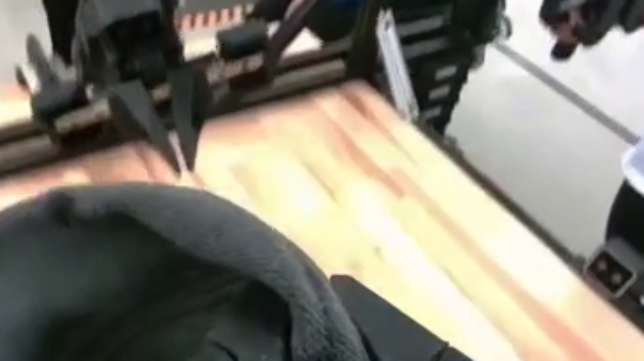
The depth of the spot at column 490, row 155 is 212.0 centimetres.
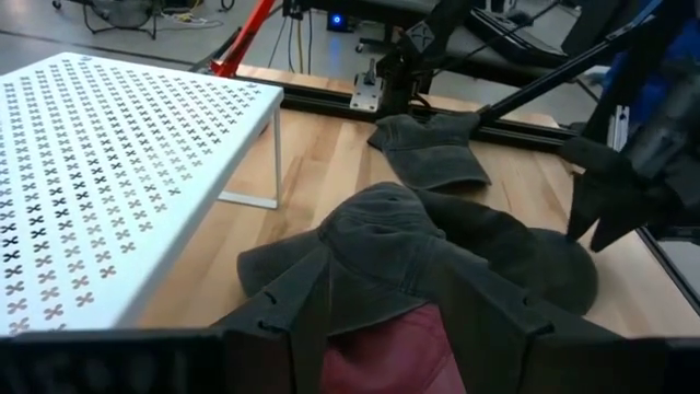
The depth of the spot at column 61, row 264 is 16.9 centimetres.
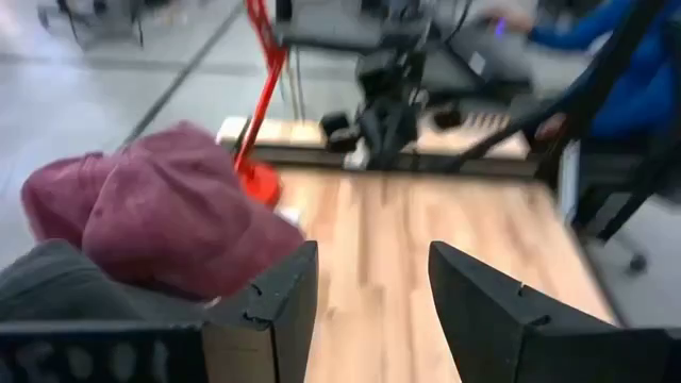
The depth of the hats at column 176, row 213 is 31.1 centimetres.
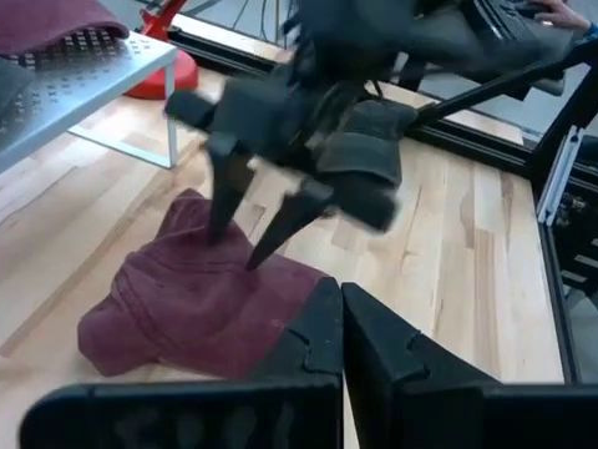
The depth of the crown at column 237, row 250 is 35.1 centimetres.
